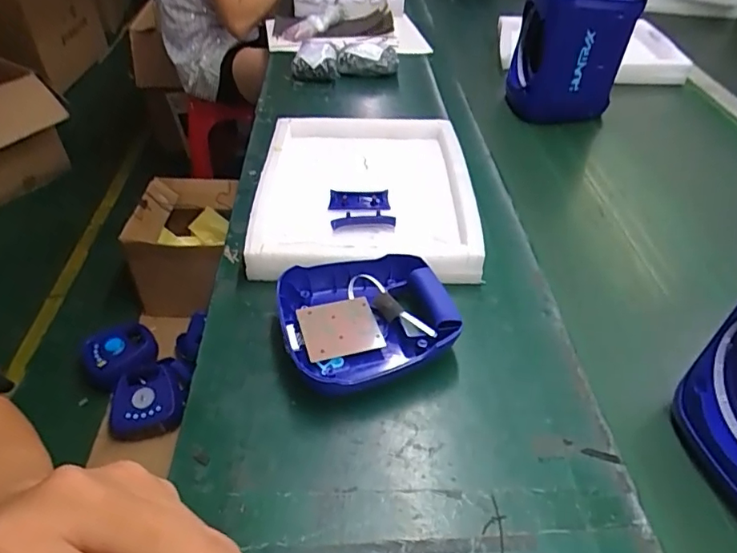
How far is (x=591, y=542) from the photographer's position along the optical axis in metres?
0.431

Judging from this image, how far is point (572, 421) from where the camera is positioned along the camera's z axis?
20.14 inches

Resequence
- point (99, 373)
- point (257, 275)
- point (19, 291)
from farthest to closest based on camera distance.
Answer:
1. point (19, 291)
2. point (99, 373)
3. point (257, 275)

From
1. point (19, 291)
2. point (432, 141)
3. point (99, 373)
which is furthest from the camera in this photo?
point (19, 291)

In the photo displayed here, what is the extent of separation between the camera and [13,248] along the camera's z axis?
196.2 cm

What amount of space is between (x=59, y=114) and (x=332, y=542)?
188.8cm

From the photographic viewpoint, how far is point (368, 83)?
1.097 meters

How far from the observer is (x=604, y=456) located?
0.483 m

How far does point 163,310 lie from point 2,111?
910mm

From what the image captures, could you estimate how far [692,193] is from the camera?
1106mm

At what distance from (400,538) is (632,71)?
1139 mm

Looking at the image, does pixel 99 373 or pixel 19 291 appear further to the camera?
pixel 19 291

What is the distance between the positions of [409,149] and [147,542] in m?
0.727

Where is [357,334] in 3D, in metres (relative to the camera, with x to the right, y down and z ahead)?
(-0.011, 0.060, 0.553)

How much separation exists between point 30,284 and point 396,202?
5.763ft

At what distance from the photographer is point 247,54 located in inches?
56.40

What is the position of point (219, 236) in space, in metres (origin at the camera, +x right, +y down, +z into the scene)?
(-0.452, -0.122, 1.624)

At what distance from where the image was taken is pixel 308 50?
1.130m

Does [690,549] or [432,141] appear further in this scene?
[432,141]

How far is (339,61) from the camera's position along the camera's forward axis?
3.674ft

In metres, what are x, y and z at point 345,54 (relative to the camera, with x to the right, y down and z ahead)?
(-0.047, -0.456, 1.105)

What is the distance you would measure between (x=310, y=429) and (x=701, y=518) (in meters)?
0.373

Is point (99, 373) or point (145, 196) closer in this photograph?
point (99, 373)
